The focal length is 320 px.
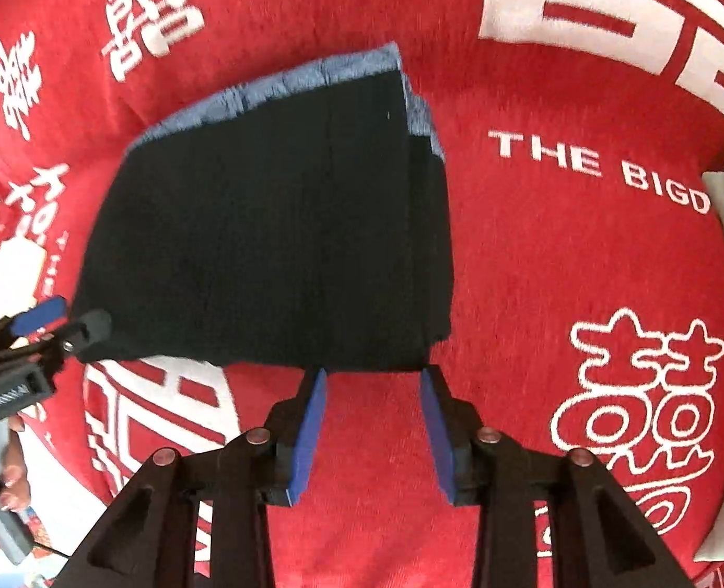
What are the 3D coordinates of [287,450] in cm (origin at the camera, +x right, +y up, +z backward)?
(-1.9, -4.0, -7.4)

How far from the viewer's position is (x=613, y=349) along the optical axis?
153 mm

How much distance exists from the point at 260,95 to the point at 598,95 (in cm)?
26.6

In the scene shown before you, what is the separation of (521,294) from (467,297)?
0.034 m

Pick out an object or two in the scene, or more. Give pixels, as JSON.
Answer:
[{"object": "pants", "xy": [276, 231]}]

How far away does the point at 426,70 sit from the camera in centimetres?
20.6

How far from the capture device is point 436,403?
95 mm

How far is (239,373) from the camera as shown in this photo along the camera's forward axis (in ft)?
0.655

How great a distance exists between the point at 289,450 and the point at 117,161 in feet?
1.548

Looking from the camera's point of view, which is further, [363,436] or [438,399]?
[363,436]

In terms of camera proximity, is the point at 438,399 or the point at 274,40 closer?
the point at 438,399

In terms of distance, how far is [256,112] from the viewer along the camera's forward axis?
7.16 inches

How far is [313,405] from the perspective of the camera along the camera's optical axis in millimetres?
98

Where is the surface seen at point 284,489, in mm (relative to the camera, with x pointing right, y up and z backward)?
(-19, -46, -65)

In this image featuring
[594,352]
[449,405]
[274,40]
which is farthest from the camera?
[274,40]

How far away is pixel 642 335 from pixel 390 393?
17.1cm

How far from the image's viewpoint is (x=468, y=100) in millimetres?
218

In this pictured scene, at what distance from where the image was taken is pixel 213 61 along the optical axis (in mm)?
202
